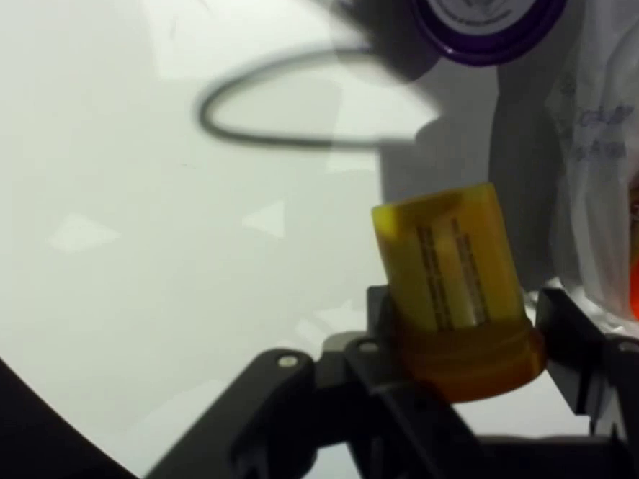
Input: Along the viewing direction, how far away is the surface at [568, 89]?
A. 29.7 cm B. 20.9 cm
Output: B
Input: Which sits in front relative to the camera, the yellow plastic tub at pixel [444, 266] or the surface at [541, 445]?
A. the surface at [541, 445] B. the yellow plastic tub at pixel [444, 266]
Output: A
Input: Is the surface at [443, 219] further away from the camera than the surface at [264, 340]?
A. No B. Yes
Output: A
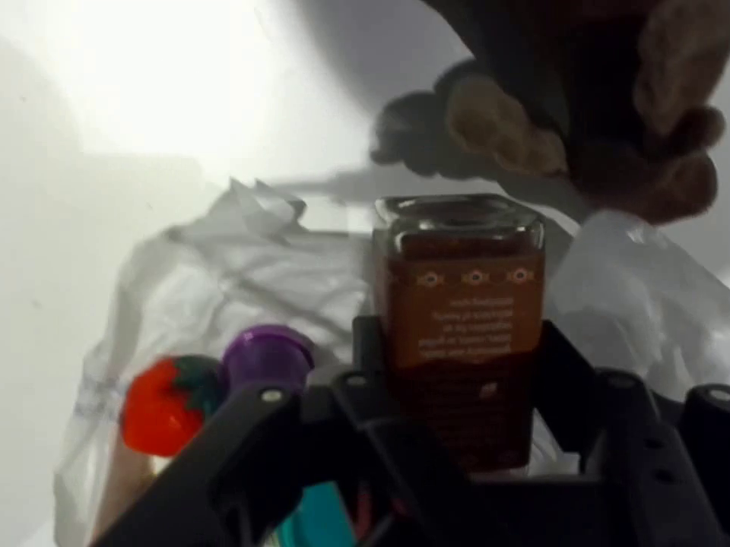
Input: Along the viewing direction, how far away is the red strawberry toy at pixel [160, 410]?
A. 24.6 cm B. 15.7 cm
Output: A
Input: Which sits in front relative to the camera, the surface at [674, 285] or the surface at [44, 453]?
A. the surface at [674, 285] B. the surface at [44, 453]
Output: A
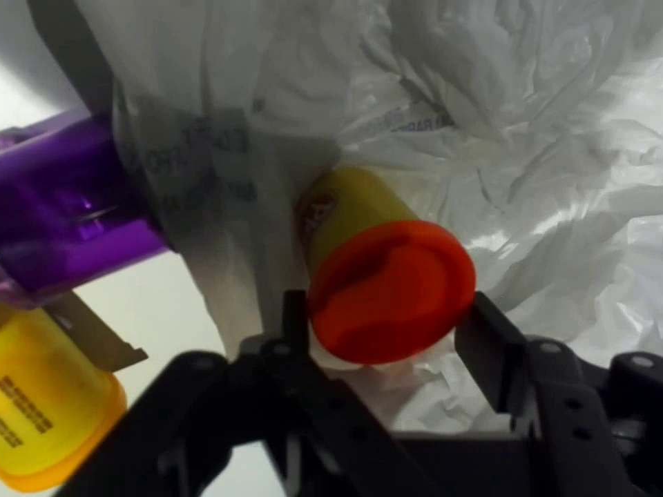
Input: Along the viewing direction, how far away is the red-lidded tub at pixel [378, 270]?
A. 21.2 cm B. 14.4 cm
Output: B
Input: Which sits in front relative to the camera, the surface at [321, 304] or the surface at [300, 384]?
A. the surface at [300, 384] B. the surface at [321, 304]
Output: A
